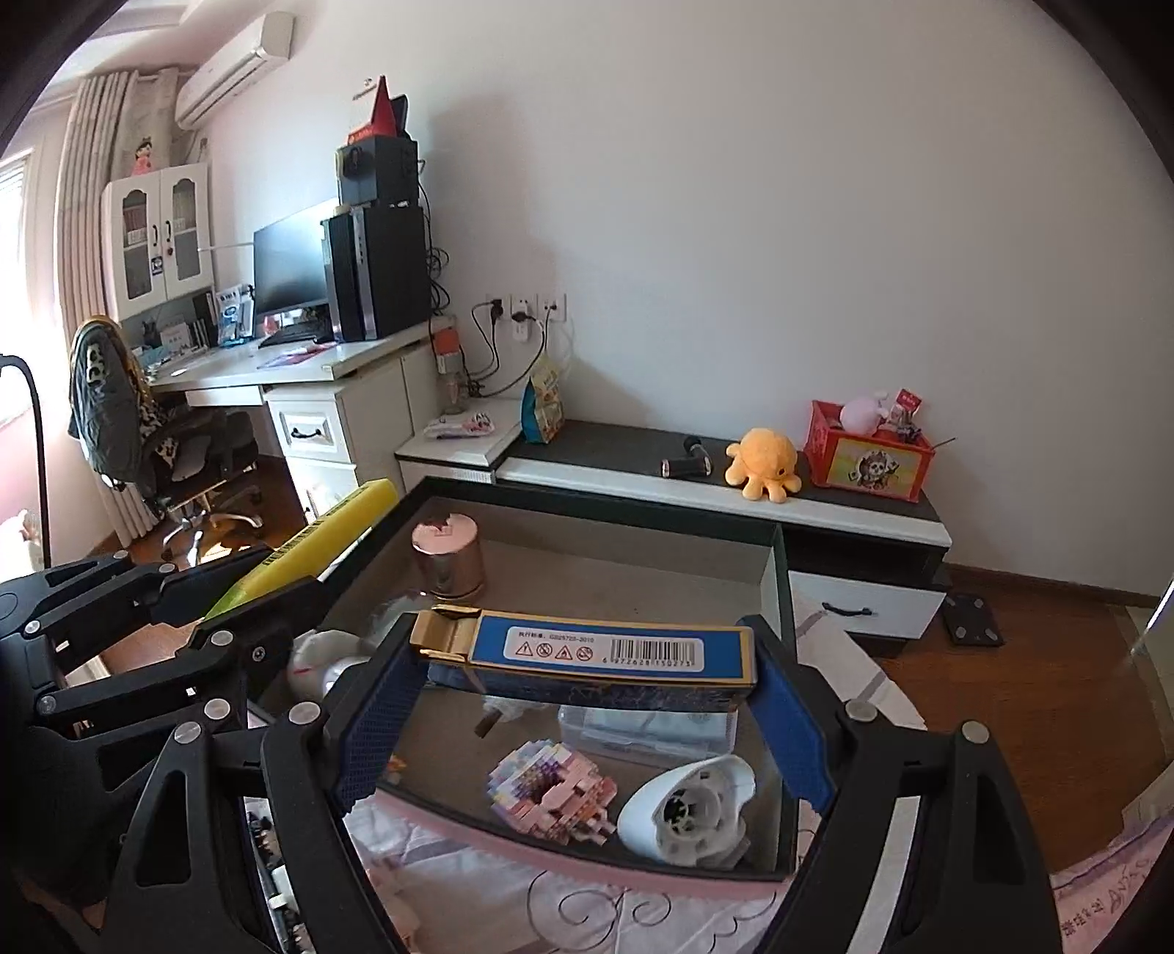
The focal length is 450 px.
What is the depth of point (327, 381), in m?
0.954
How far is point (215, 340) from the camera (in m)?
1.642
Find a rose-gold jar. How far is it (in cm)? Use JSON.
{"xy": [446, 544], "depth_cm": 29.3}
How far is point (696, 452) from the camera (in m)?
1.138
